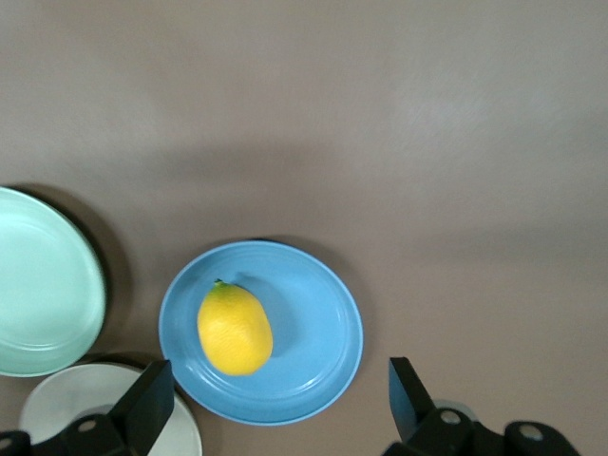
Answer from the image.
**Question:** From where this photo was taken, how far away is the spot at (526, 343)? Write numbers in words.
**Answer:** thirty-seven centimetres

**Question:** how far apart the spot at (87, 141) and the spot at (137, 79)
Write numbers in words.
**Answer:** eight centimetres

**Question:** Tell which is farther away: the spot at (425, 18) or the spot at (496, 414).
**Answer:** the spot at (496, 414)

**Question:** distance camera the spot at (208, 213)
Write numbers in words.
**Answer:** thirty-five centimetres

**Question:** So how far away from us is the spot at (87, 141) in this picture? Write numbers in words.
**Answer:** thirty-five centimetres

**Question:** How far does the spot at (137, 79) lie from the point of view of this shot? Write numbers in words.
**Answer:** thirty-three centimetres

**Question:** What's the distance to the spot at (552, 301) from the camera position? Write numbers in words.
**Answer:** thirty-five centimetres

